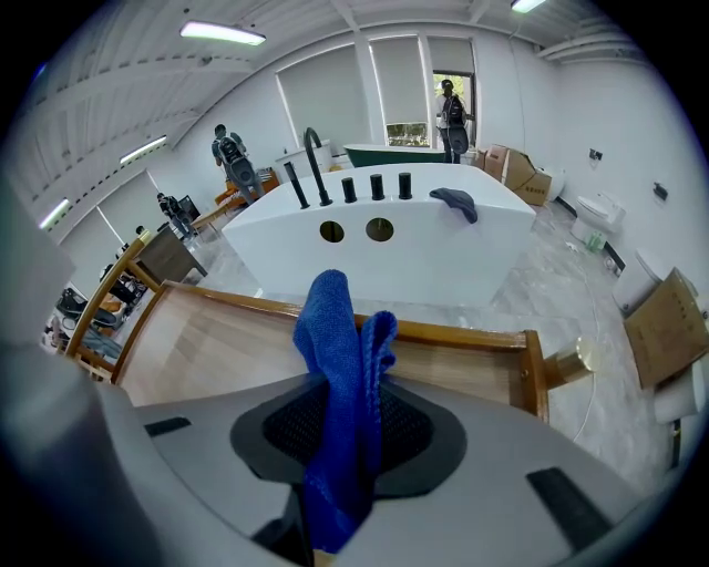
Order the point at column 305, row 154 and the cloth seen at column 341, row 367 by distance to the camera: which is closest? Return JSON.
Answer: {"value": "cloth seen at column 341, row 367"}
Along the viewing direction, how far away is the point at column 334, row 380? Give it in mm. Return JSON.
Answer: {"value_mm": 89}
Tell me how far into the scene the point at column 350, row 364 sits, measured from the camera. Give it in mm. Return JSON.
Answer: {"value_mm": 91}
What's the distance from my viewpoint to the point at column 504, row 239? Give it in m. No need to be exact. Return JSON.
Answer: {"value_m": 0.48}
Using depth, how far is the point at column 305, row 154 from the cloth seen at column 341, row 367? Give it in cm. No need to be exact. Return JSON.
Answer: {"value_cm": 345}
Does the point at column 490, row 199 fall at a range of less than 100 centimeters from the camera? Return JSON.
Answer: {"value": true}
